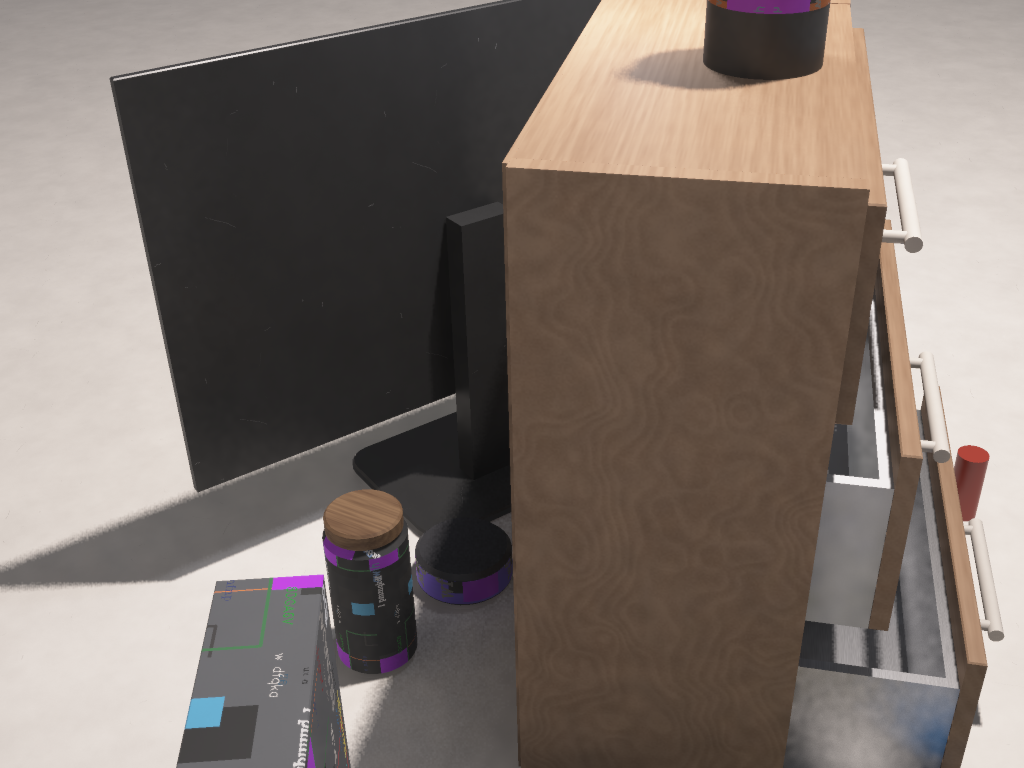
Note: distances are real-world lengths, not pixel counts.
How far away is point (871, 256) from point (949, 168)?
1344 millimetres

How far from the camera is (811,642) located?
0.933 metres

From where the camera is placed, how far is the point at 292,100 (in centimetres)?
88.4

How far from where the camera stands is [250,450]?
100.0 cm

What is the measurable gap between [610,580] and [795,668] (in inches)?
5.15

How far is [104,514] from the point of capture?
1.121 metres

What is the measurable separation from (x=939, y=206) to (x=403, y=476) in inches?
38.66

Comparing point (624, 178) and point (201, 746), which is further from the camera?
point (624, 178)

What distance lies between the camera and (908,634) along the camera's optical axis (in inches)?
36.22

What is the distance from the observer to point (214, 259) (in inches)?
35.53

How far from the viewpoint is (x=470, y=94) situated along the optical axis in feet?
3.201

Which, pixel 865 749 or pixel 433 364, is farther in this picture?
pixel 433 364

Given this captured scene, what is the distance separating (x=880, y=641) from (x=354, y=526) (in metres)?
0.430

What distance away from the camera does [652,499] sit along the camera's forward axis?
0.693 m

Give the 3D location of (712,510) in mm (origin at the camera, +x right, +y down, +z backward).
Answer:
(119, 75, -688)

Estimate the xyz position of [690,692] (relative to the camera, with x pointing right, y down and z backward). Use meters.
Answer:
(0.118, 0.204, -0.769)

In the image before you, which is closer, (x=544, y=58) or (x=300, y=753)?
(x=300, y=753)
